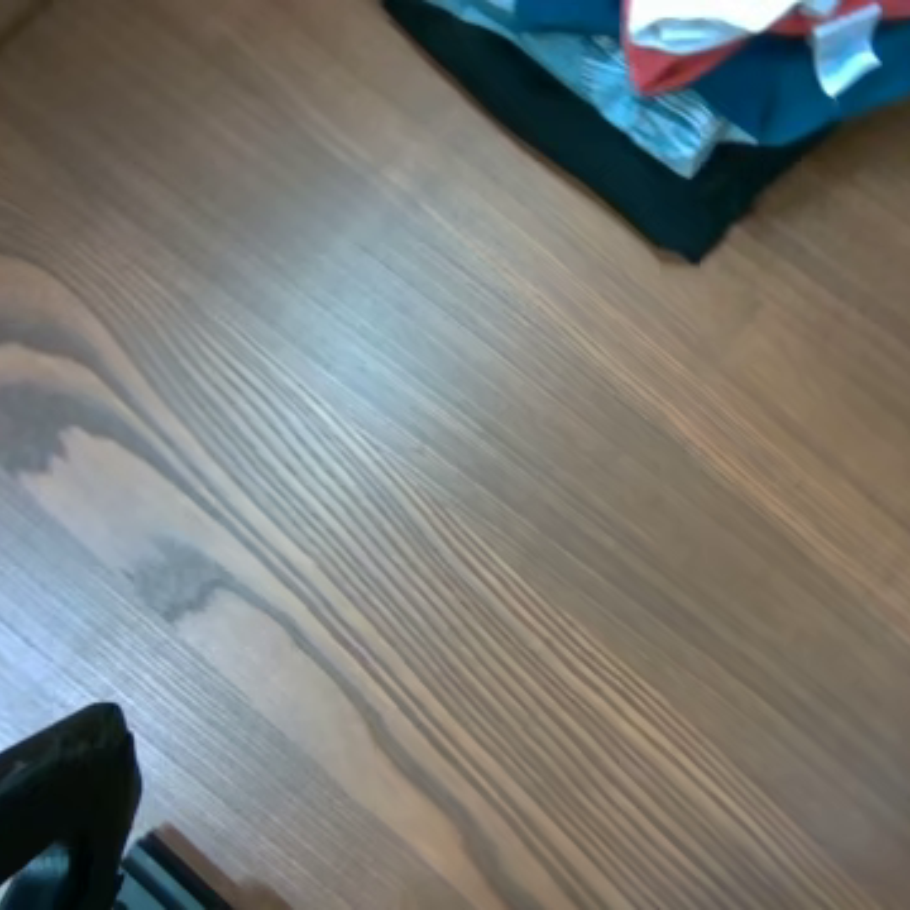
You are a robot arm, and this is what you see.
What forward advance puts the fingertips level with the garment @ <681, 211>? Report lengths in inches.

~16.9 inches

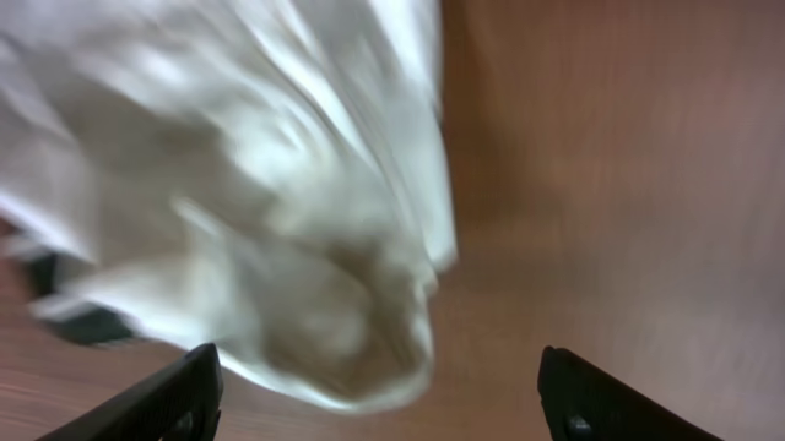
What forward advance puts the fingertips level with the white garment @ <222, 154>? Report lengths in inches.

~5.2 inches

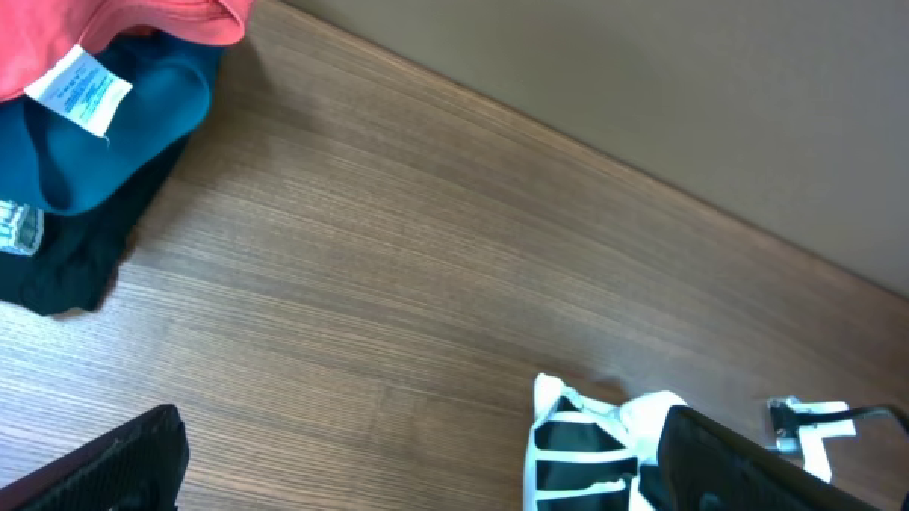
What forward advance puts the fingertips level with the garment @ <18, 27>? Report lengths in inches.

~7.0 inches

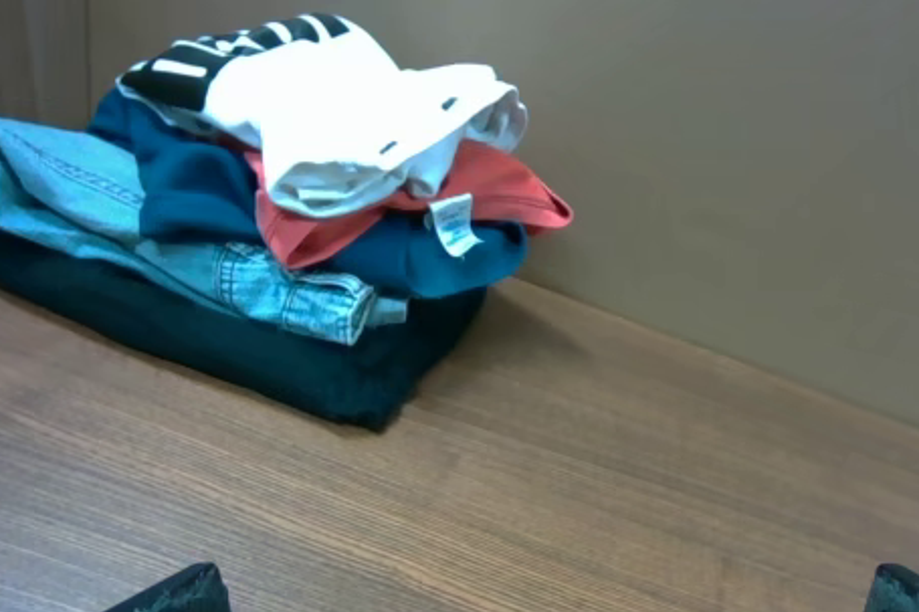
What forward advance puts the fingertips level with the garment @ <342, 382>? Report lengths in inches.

~10.2 inches

